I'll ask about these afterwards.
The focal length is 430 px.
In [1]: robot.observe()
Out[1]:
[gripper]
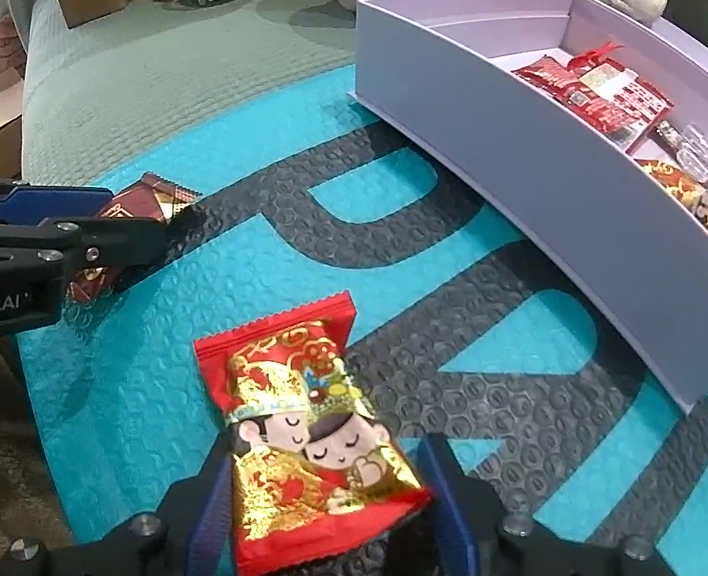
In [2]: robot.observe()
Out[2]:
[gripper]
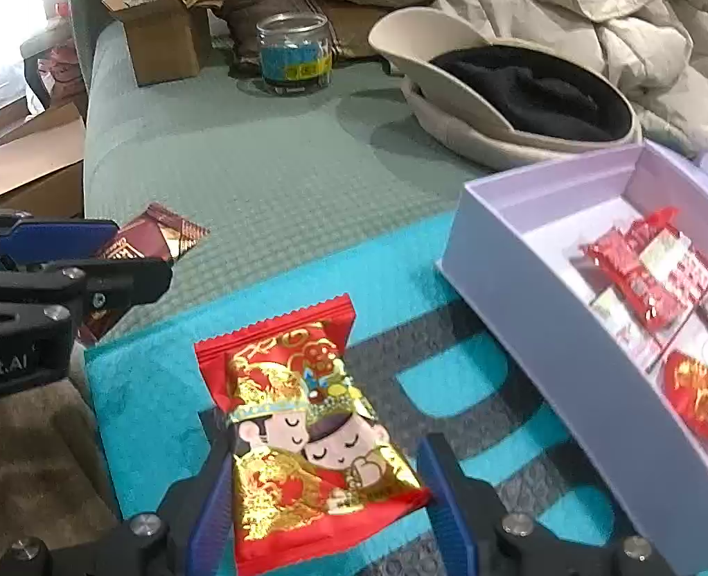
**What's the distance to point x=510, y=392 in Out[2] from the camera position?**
197 mm

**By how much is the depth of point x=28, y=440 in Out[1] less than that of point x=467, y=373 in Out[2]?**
89 mm

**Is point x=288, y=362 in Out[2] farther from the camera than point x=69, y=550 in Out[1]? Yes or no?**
Yes

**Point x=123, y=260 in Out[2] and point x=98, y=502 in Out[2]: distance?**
109 mm

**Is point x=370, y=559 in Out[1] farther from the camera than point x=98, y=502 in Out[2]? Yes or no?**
No

